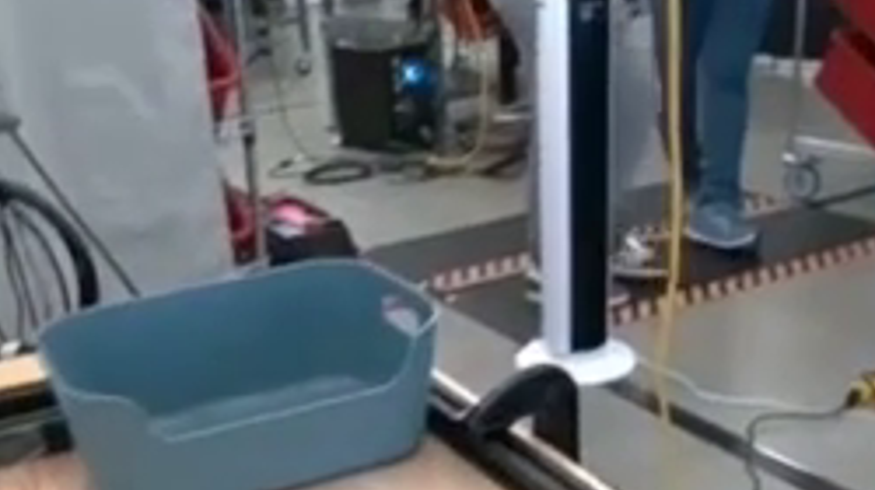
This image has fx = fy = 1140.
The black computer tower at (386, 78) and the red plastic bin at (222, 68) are 261.6 cm apart.
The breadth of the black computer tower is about 49.6 cm.
